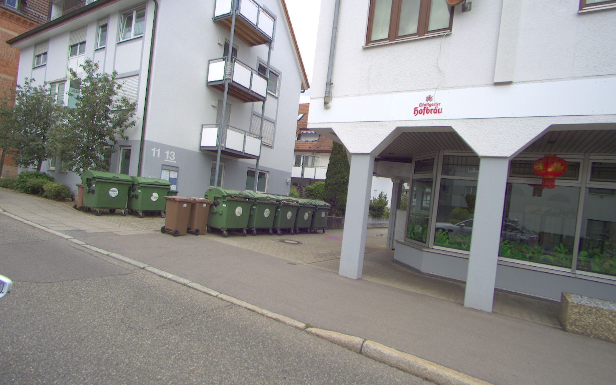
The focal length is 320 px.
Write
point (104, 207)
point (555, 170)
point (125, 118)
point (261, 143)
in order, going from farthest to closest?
point (261, 143) → point (125, 118) → point (104, 207) → point (555, 170)

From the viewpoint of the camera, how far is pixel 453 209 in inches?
495

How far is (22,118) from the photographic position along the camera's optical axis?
1398cm

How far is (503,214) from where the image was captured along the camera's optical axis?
5036 millimetres

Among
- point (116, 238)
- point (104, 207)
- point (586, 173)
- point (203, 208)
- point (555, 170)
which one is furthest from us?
point (104, 207)

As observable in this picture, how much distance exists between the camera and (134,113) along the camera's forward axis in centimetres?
1291

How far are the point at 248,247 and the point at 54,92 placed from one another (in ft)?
48.4

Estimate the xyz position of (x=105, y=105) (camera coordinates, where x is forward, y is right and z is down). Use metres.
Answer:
(12.31, -7.92, -3.58)

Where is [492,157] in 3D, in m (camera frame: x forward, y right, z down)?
(5.14, 2.97, -0.68)

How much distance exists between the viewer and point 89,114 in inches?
451

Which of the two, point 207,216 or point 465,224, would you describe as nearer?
point 207,216

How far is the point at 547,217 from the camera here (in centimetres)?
927

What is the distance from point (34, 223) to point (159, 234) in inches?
124

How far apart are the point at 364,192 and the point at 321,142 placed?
2620 cm

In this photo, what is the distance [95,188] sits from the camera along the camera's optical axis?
10.5 metres

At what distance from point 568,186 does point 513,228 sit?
3.31 m

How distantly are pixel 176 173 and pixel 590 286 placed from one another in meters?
13.7

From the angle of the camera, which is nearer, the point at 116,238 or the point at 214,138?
the point at 116,238

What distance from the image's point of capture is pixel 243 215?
10.2 m

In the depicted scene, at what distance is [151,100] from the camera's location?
1246cm

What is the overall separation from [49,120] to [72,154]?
5006 millimetres

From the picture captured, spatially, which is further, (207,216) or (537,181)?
(207,216)

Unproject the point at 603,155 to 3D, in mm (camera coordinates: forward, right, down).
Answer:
(6377, 5922, -885)
